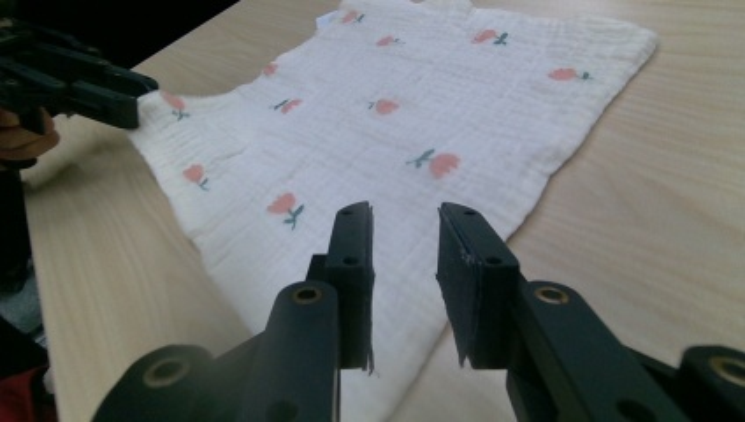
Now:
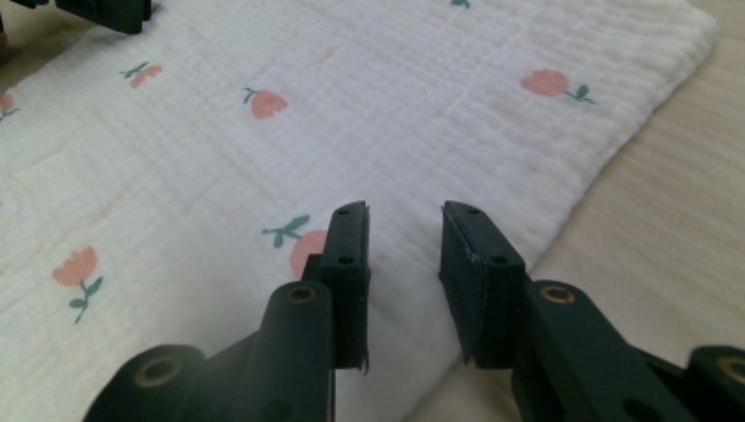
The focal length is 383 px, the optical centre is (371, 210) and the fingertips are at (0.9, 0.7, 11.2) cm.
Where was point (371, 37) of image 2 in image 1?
[446, 66]
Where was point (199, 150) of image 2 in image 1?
[346, 136]
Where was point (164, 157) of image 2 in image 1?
[323, 143]
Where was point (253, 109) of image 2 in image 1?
[378, 110]
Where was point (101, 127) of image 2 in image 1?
[269, 136]
